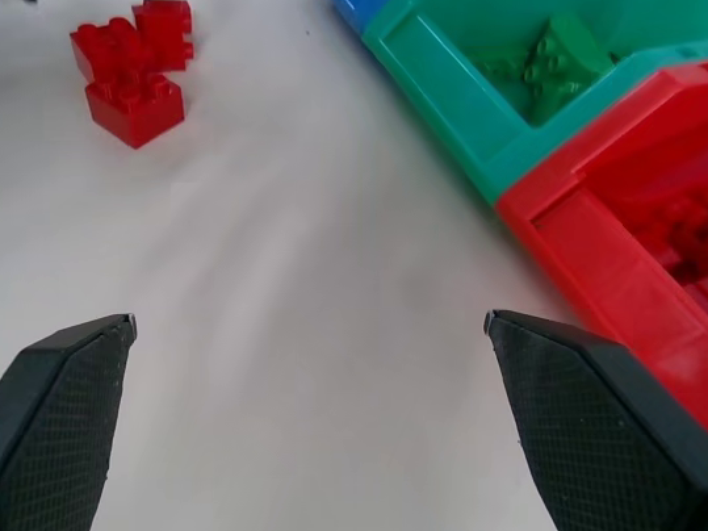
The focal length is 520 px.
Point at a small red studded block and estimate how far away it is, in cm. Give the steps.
Pixel: (134, 107)
Endpoints: (94, 121), (182, 96)
Size in pixels = √((182 - 94)² + (121 - 96)²) = 91 px
True size ≈ 4.3 cm
Depth = focal length × true size / size in pixels = 520 × 4.3 / 91 = 24.6 cm
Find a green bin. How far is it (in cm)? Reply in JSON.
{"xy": [487, 111], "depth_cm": 21.2}
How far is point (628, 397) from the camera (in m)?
0.07
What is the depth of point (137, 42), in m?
0.25
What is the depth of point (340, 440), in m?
0.17
